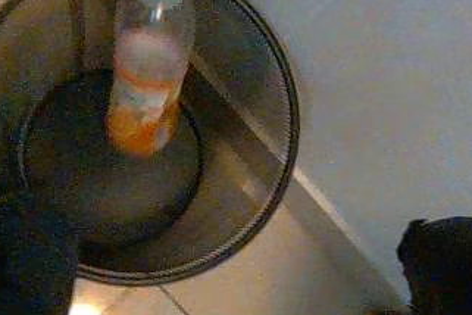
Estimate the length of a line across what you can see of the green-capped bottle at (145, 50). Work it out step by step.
Physical span ≈ 5.8 cm
Edge pixels: (113, 48), (190, 54)
Apparent span = √((190 − 113)² + (54 − 48)²) = 77 px
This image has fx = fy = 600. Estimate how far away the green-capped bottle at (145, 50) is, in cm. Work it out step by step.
Depth = focal length × physical span / apparent span = 600 × 5.8 / 77 = 45.2 cm
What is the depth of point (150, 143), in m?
0.59
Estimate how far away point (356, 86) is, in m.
0.42
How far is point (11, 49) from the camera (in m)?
0.49
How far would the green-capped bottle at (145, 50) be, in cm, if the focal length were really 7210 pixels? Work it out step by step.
Depth = focal length × physical span / apparent span = 7210 × 5.8 / 77 = 543.1 cm
